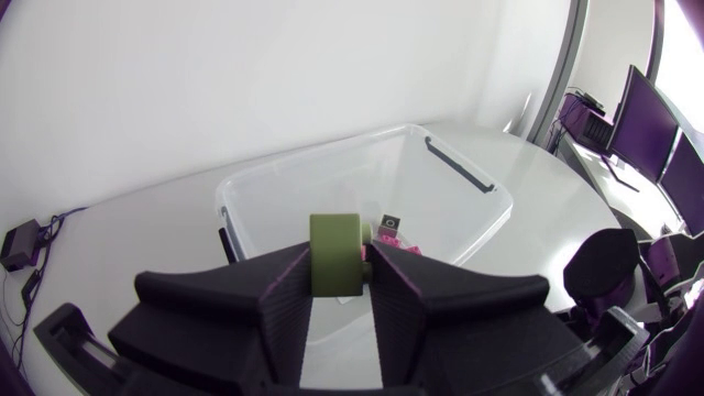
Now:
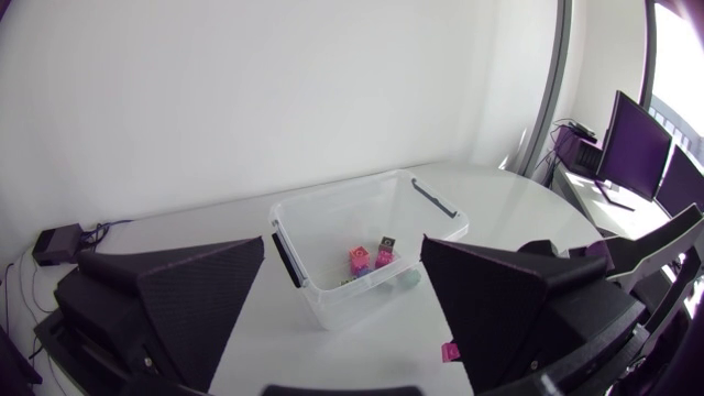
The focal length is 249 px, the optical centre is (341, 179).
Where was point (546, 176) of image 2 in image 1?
[548, 144]
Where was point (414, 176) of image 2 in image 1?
[428, 134]
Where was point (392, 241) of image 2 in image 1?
[396, 221]
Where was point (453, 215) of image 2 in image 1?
[488, 189]
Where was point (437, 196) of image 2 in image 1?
[462, 161]
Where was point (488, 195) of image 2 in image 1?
[501, 162]
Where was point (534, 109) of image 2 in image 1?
[539, 73]
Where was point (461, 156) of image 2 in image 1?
[465, 117]
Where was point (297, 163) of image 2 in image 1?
[270, 122]
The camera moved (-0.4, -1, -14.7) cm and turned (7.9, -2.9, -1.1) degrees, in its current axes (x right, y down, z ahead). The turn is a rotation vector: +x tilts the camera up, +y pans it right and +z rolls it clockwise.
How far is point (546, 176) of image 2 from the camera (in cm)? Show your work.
In image 1: (548, 144)
Lens distortion: too large to triangulate
Estimated depth ≈ 114.0 cm
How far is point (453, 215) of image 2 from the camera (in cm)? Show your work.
In image 1: (488, 189)
Lens distortion: too large to triangulate
Estimated depth ≈ 40.1 cm
